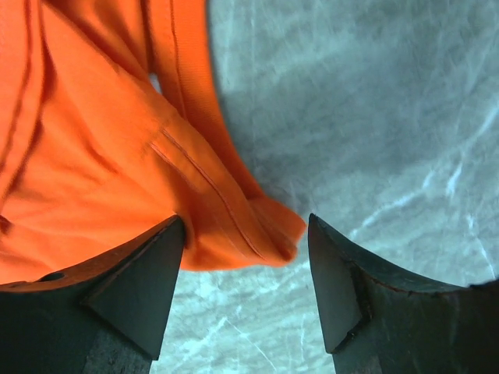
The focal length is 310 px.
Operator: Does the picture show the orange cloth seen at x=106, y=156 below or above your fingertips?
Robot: above
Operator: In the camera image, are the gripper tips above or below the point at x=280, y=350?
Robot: above
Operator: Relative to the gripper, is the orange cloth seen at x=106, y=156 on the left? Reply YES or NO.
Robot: YES
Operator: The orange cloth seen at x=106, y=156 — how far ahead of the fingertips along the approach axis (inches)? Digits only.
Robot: 1
